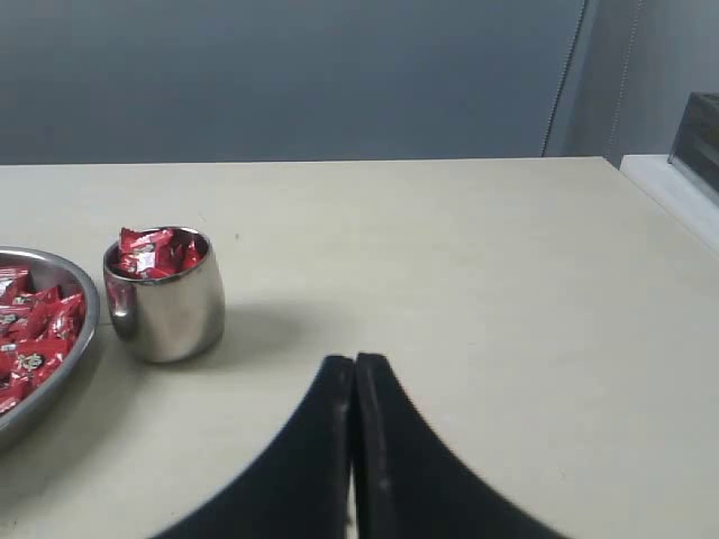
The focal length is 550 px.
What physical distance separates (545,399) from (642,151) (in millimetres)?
635

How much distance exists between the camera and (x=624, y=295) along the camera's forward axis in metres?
0.46

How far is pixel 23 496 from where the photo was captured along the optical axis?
0.975 ft

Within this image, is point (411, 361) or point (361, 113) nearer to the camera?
point (411, 361)

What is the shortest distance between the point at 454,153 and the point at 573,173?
35.1 cm

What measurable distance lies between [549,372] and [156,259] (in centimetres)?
27.2

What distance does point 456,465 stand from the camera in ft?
0.25

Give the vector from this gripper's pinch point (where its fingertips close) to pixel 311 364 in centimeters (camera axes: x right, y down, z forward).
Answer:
(-3.1, 5.0, 26.3)

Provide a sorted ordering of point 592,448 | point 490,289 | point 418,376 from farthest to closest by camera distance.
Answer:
point 490,289, point 418,376, point 592,448

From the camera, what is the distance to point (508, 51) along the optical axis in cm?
89.9

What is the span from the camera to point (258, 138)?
942 mm

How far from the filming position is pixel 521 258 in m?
0.50

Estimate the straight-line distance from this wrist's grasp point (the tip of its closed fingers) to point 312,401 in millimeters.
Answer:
28

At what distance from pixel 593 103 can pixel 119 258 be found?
2.770 ft

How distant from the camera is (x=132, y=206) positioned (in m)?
0.57

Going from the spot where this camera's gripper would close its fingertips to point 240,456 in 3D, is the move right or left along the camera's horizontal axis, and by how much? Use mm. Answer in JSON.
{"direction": "left", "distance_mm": 67}

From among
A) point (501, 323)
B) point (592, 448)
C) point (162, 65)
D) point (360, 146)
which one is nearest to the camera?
point (592, 448)

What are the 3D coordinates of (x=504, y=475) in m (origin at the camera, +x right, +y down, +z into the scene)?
(0.082, 0.128, 0.313)

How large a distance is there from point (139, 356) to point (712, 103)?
1.980 ft

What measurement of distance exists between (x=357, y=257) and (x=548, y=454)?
0.23 metres

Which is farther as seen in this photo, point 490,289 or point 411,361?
point 490,289

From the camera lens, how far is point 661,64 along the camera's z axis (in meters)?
0.81

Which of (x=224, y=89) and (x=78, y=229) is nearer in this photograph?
(x=78, y=229)

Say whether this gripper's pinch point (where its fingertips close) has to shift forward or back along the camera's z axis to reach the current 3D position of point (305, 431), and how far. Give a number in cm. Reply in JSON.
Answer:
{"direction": "back", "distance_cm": 3.6}

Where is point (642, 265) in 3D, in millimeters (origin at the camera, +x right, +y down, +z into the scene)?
(252, 17, 495)

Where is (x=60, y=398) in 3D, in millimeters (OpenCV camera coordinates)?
(-186, 94, 349)

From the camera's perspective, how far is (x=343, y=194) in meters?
0.60
